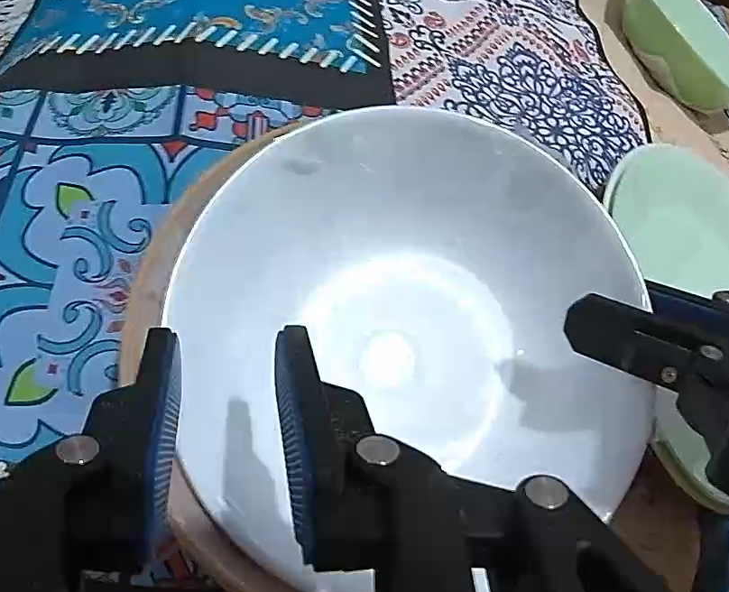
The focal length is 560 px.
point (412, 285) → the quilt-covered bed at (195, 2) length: 174 mm
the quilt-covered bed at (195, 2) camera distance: 224 mm
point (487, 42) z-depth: 286 mm
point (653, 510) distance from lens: 189 mm
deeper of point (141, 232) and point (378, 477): point (141, 232)
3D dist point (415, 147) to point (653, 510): 170 mm
